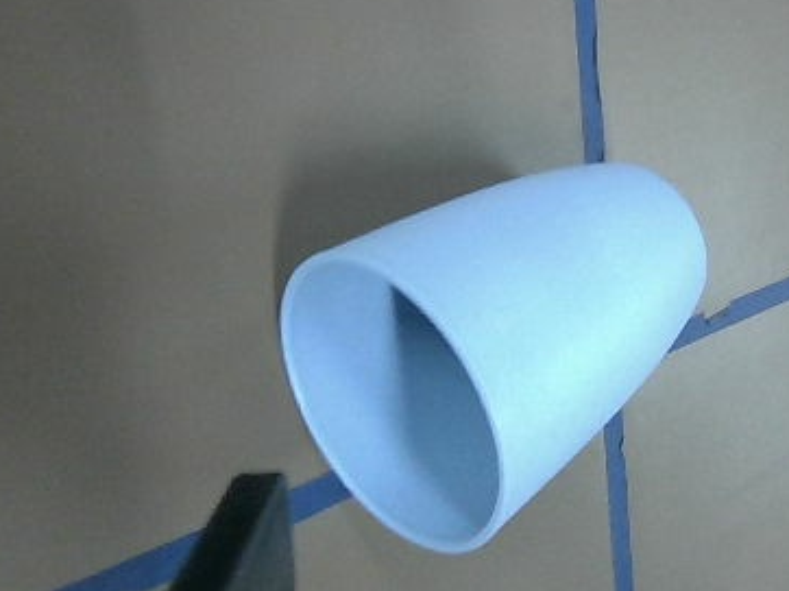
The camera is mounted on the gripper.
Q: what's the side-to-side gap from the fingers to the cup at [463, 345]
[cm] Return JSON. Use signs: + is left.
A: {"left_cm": 2.5}
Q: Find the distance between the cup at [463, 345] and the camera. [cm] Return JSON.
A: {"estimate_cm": 22.0}
